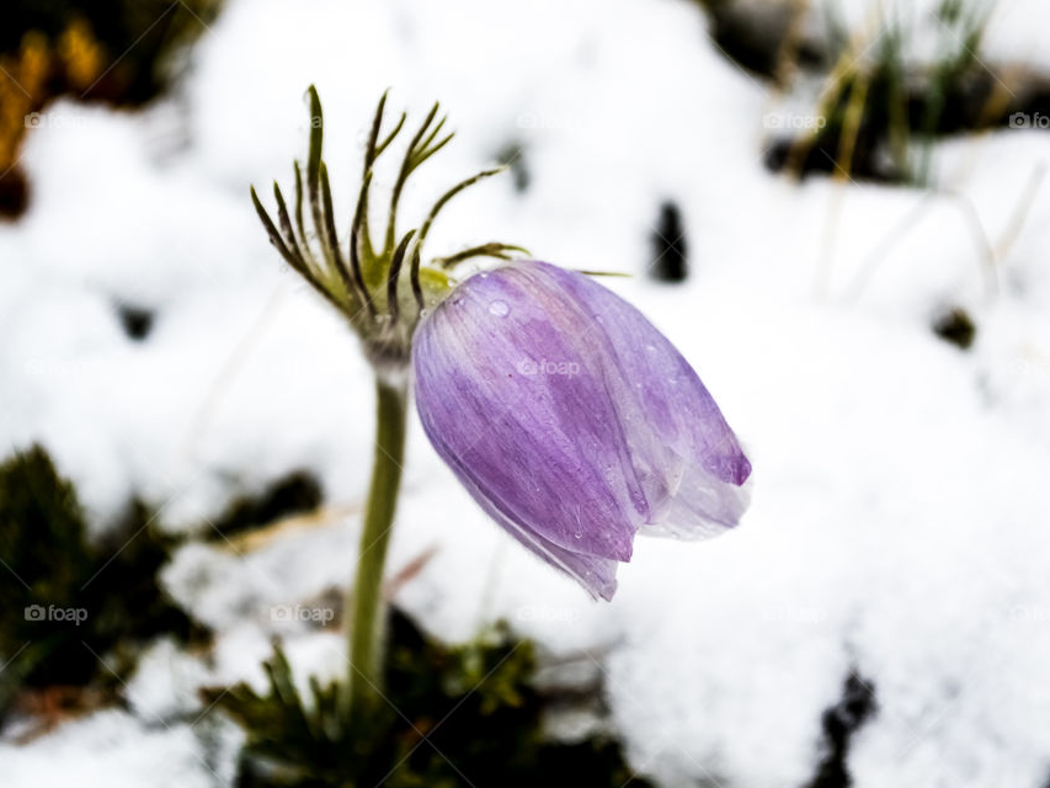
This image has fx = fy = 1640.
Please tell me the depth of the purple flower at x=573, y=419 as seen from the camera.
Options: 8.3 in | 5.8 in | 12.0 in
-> 8.3 in
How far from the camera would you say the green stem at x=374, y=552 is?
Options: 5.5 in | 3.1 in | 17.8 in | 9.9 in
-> 9.9 in
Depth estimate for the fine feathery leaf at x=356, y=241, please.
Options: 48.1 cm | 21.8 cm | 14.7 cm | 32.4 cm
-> 21.8 cm
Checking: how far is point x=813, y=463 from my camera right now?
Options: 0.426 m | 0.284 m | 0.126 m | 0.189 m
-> 0.284 m
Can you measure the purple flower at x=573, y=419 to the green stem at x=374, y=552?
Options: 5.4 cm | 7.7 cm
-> 5.4 cm
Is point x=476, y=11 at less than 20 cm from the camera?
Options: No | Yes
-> No
